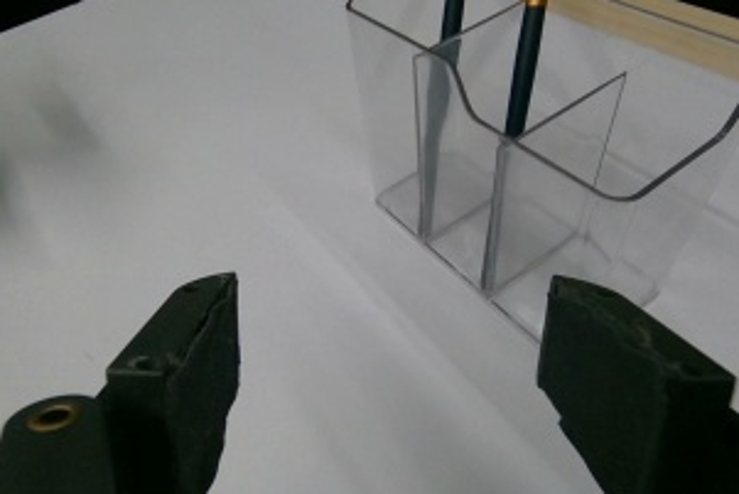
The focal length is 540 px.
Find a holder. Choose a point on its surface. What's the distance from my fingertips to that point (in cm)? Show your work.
Where the fingertips would meet: pixel (380, 302), depth ≈ 11.2 cm
Holder: pixel (570, 200), depth ≈ 15.4 cm
Forward = object depth − fingertip depth = 15.4 − 11.2 = 4.2 cm
Right of the fingertips ≈ 5.8 cm
Down from the fingertips ≈ -2.7 cm
Straight-line distance = √(forward² + right² + down²) = √(4.2² + 5.8² + (-2.7)²) = 7.7 cm
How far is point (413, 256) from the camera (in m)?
0.250
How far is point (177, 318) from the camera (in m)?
0.081
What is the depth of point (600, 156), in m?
0.207
